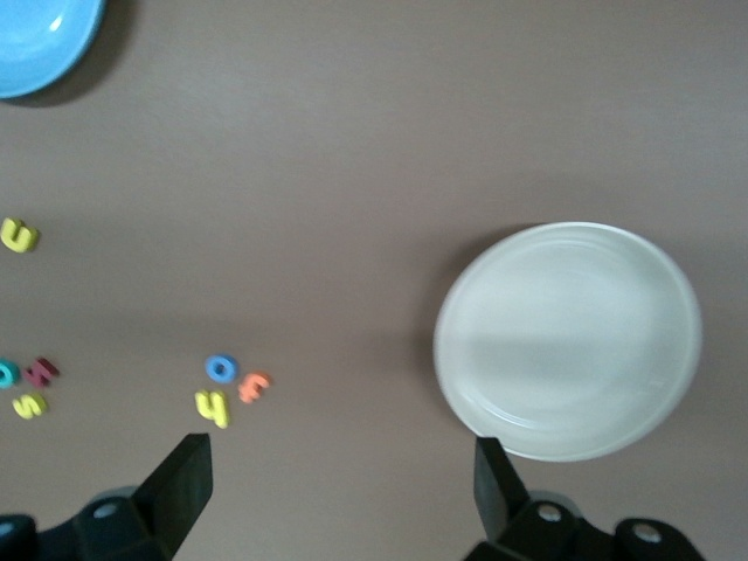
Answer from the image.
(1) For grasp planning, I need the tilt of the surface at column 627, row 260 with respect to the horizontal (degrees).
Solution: ~29°.
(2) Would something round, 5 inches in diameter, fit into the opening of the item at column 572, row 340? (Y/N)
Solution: Y.
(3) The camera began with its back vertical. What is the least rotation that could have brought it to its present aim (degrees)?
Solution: ~76°.
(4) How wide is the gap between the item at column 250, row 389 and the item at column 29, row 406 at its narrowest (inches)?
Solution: ~8 inches.
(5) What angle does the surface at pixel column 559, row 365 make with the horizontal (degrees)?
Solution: ~1°.
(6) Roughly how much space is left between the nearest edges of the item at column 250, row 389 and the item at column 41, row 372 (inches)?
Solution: ~7 inches.
